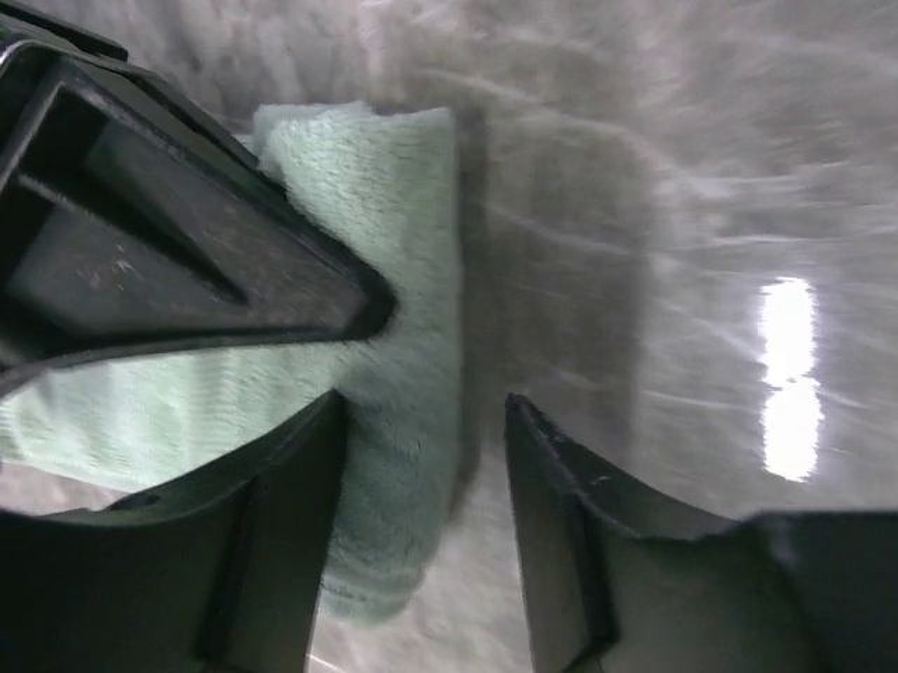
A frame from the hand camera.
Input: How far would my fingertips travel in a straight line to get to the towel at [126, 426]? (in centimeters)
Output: 12.9 centimeters
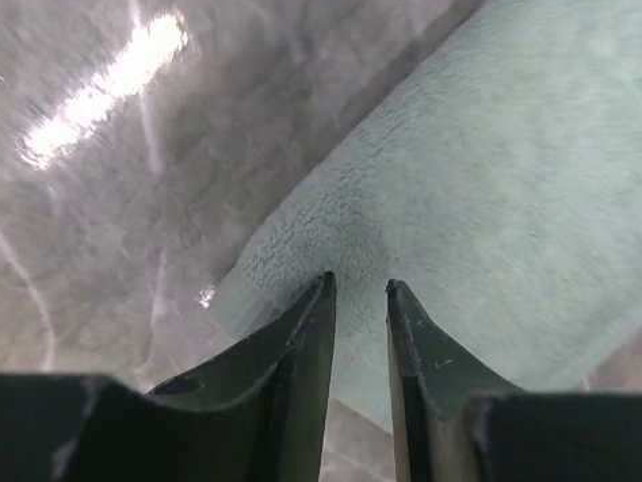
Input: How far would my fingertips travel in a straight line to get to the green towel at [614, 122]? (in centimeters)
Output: 9.5 centimeters
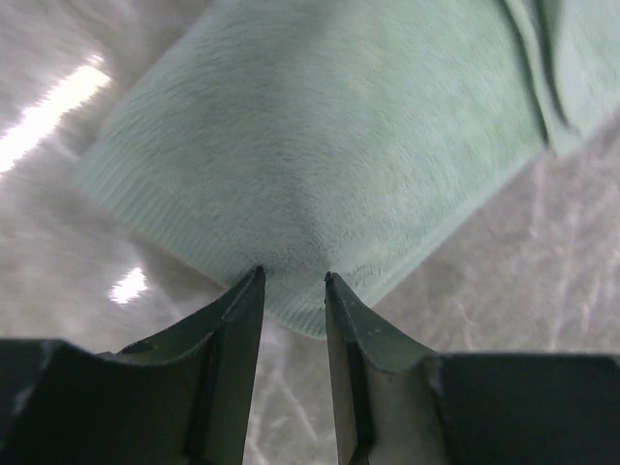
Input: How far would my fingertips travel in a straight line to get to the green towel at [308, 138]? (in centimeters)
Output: 5.4 centimeters
